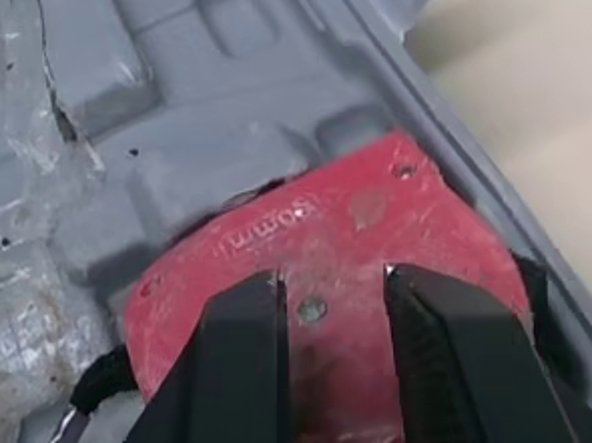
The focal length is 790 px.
[INFO] point 133,49 / point 115,363 distance (millimeters): 74
[INFO] estimated depth of point 115,363 (millimeters): 131
[INFO] point 289,39 depth estimate (millimeters): 171
